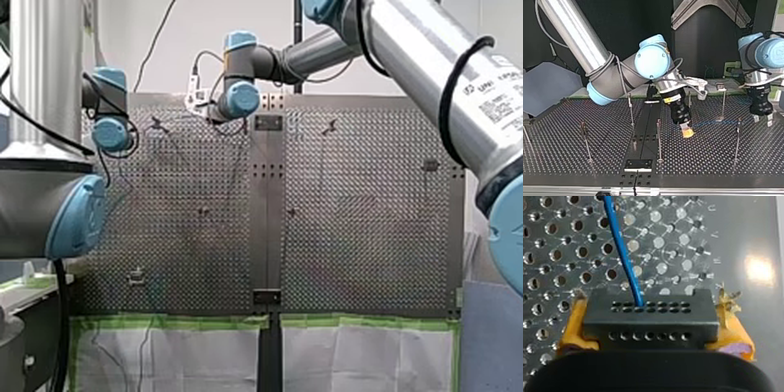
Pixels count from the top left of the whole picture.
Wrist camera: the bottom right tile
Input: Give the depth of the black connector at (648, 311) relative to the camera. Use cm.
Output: approx. 12.0 centimetres
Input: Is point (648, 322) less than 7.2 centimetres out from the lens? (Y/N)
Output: N
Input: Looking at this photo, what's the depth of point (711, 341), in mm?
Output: approx. 117 millimetres
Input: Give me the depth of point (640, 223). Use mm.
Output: approx. 290 millimetres
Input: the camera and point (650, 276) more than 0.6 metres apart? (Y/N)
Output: N
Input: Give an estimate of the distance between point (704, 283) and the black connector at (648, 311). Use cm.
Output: approx. 18.7 centimetres
